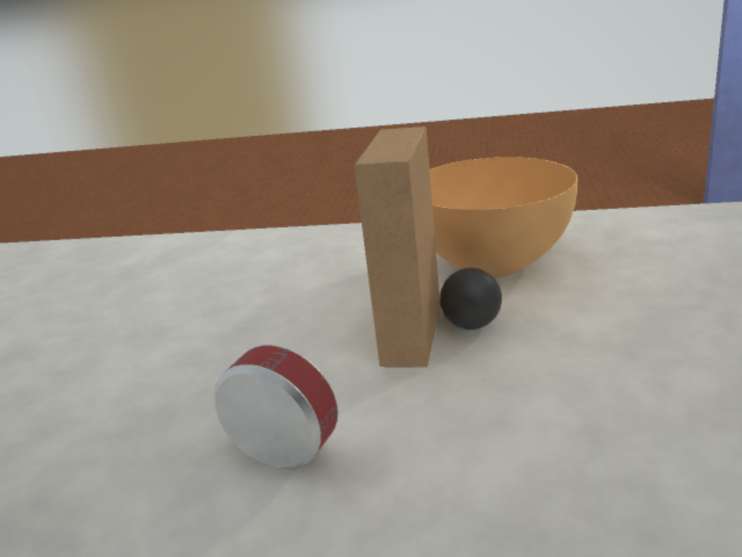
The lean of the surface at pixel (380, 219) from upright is 0°.
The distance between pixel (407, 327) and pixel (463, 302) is 6.3 cm.
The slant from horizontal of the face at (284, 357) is 18°.
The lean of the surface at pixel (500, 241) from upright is 17°.
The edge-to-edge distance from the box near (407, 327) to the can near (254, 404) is 10.7 cm.
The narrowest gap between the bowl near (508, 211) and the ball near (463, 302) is 3.4 cm.
